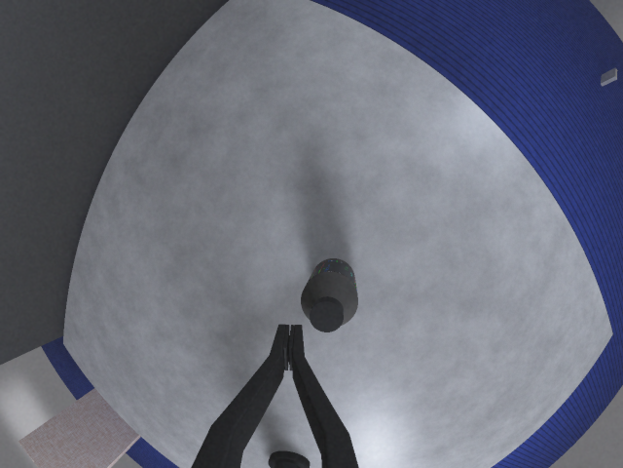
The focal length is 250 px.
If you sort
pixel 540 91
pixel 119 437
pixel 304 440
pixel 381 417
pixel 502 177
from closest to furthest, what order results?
pixel 502 177 → pixel 381 417 → pixel 304 440 → pixel 119 437 → pixel 540 91

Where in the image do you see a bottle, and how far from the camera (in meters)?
(330,295), 0.221 meters

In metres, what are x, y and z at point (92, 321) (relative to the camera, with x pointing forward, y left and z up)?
(0.422, 0.549, -0.219)

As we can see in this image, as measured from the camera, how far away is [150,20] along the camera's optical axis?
249mm

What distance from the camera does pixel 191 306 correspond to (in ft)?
1.202

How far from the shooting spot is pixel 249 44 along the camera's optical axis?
1.035 feet

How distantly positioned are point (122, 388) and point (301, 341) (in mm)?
688

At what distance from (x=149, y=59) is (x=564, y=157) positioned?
207.3cm

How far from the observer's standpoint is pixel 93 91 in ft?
0.853

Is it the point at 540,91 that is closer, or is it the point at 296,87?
the point at 296,87

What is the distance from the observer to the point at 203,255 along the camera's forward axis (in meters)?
0.354

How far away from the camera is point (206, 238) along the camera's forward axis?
0.351 meters

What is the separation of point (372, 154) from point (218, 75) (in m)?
0.279

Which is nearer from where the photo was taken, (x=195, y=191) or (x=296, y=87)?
(x=296, y=87)

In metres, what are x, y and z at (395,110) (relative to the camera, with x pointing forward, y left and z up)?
(0.298, -0.116, 0.170)

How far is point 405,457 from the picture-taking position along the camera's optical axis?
34.3 centimetres

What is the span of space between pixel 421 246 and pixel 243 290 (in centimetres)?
26.0

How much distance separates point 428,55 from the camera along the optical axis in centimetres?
104.2
